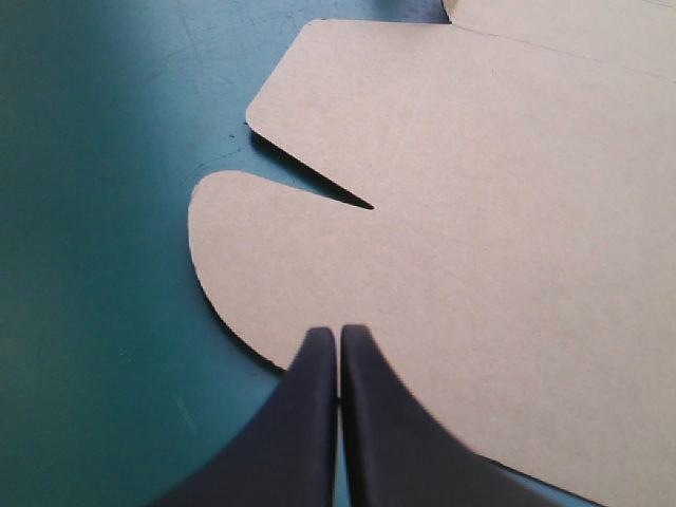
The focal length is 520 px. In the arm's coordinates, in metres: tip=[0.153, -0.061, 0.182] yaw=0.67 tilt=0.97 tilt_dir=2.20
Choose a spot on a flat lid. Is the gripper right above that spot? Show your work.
Flat lid: pixel (476, 264)
Spot straight below the gripper: (328, 454)
Offset right in the picture ~ 0.072 m
Offset up in the picture ~ 0.081 m
Picture right, in the arm's axes = (cos(yaw), sin(yaw)) = (cos(0.67), sin(0.67)) = (0.784, 0.621)
Picture up, in the arm's axes = (-sin(yaw), cos(yaw)) = (-0.621, 0.784)
Move = offset right * picture right + offset up * picture up = 0.072 * (0.784, 0.621) + 0.081 * (-0.621, 0.784) = (0.006, 0.108) m
New position = tip + move = (0.153, -0.061) + (0.006, 0.108) = (0.159, 0.047) m
Distance to move = sqrt(0.006**2 + 0.108**2) = 0.108 m
Lined up (within 0.02 m)? 0.108 >= 0.02, so no
